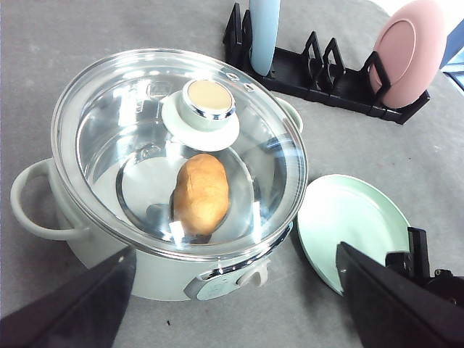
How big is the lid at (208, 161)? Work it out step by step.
Physical span ≈ 23.9 cm
Edge pixels: (52, 122), (305, 185)
Span in the image = √((305 - 52)² + (185 - 122)²) = 261 px
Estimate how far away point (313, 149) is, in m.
0.58
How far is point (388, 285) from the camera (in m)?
0.09
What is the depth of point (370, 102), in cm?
68.3
